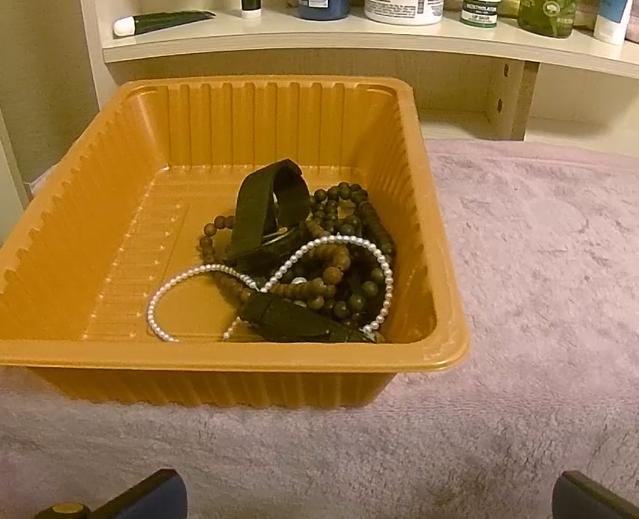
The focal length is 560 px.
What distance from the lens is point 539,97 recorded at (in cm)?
50.1

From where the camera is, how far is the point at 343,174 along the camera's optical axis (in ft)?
1.336

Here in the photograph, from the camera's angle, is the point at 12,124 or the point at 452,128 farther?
the point at 12,124

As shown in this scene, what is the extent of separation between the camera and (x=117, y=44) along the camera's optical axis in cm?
39.9

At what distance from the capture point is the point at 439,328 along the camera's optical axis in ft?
0.663

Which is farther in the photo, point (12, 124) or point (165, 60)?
point (12, 124)

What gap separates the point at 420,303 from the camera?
22.7 cm

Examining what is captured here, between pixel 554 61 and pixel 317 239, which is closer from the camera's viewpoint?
pixel 317 239

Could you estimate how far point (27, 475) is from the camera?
0.269 meters

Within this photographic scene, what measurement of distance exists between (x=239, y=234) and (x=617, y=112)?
42.6 centimetres

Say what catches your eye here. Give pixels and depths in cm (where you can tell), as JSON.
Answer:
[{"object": "white pearl necklace", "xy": [279, 274]}, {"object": "black strap", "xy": [265, 208], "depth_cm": 29.0}, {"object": "orange plastic tray", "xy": [84, 215], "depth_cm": 30.7}, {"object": "shelf", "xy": [386, 41], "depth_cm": 39.7}, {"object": "mauve plush cushion", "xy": [612, 298], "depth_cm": 30.2}]

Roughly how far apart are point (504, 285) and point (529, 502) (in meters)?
0.126

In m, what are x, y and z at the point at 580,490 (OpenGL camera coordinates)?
(0.056, -0.049, -0.104)

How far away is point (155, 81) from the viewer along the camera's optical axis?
39.1 centimetres

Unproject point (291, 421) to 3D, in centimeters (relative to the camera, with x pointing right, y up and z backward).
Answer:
(-1.4, -7.3, -24.9)

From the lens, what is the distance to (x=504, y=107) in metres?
0.448

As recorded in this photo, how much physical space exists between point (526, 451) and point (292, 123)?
10.71 inches

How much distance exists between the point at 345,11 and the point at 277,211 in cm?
20.7
